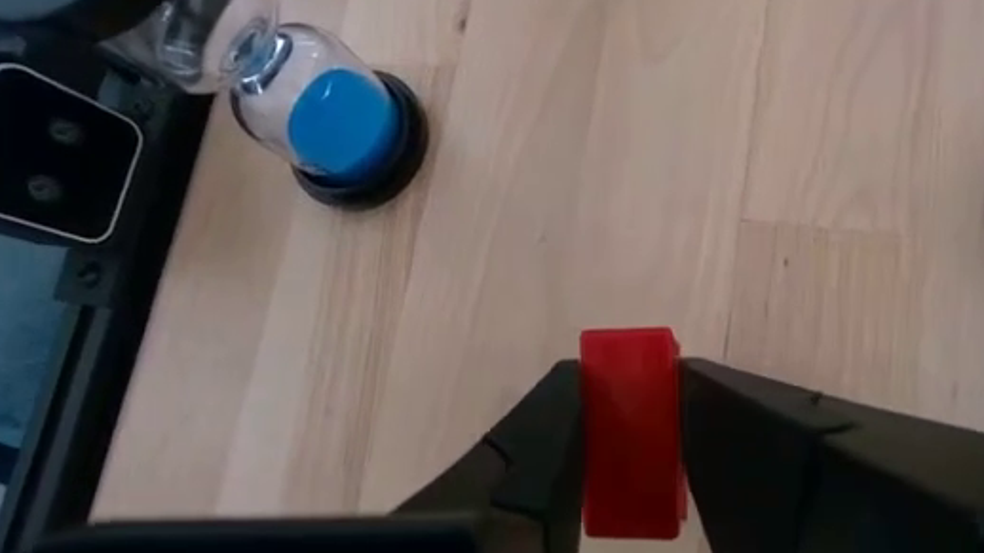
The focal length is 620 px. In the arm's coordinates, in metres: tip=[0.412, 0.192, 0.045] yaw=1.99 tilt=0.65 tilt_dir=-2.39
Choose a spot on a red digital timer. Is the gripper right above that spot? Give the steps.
Red digital timer: pixel (633, 428)
Going straight down, the gripper lands at: (638, 389)
Offset right in the image ≈ 0.000 m
Offset up in the image ≈ -0.008 m
Image right, in the arm's axes = (cos(yaw), sin(yaw)) = (cos(1.99), sin(1.99)) = (-0.407, 0.913)
Image up, in the arm's axes = (-sin(yaw), cos(yaw)) = (-0.913, -0.407)
Move = offset right × image right + offset up × image up = 0.000 × (-0.407, 0.913) + (-0.008) × (-0.913, -0.407) = (0.007, 0.003) m
Goal = tip + move = (0.412, 0.192) + (0.007, 0.003) = (0.419, 0.195) m
Distance to move = √(0.007² + 0.003²) = 0.008 m
Lined up (within 0.02 m)? 0.008 < 0.02, so yes
